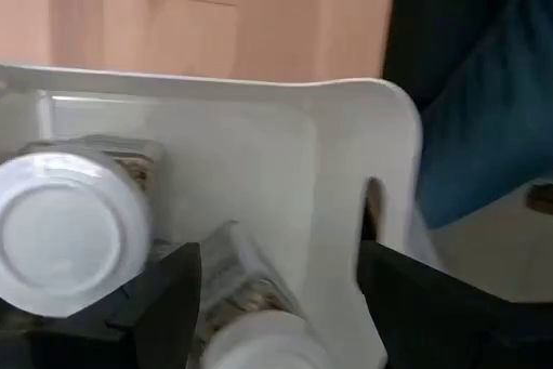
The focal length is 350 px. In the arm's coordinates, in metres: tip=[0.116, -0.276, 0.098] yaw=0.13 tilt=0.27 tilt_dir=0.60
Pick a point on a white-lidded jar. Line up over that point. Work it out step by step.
White-lidded jar: pixel (257, 341)
Where the gripper would land: (219, 193)
Gap right in the image ≈ -0.010 m, ignoring height (the point only appears right of the landing spot because of the viewpoint)
Gap up in the image ≈ -0.016 m
Image right, in the arm's axes = (cos(yaw), sin(yaw)) = (cos(0.13), sin(0.13)) = (0.992, 0.130)
Image up, in the arm's axes = (-sin(yaw), cos(yaw)) = (-0.130, 0.992)
Move = gap right × image right + gap up × image up = -0.010 × (0.992, 0.130) + (-0.016) × (-0.130, 0.992) = (-0.008, -0.017) m
Goal = tip + move = (0.116, -0.276) + (-0.008, -0.017) = (0.108, -0.293) m
Distance to move = √((-0.008)² + (-0.017)²) = 0.019 m
Lined up before the move (within 0.02 m)? 0.019 < 0.02, so yes
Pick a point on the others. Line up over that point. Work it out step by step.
Others: pixel (56, 234)
Where the gripper would land: (219, 193)
Gap right in the image ≈ -0.060 m
Gap up in the image ≈ 0.015 m, ignoring height (the point only appears below the landing spot because of the viewpoint)
Image right, in the arm's axes = (cos(yaw), sin(yaw)) = (cos(0.13), sin(0.13)) = (0.992, 0.130)
Image up, in the arm's axes = (-sin(yaw), cos(yaw)) = (-0.130, 0.992)
Move = gap right × image right + gap up × image up = -0.060 × (0.992, 0.130) + 0.015 × (-0.130, 0.992) = (-0.061, 0.007) m
Goal = tip + move = (0.116, -0.276) + (-0.061, 0.007) = (0.055, -0.269) m
Distance to move = √((-0.061)² + 0.007²) = 0.061 m
Lined up before the move (within 0.02 m)? 0.061 ≥ 0.02, so no
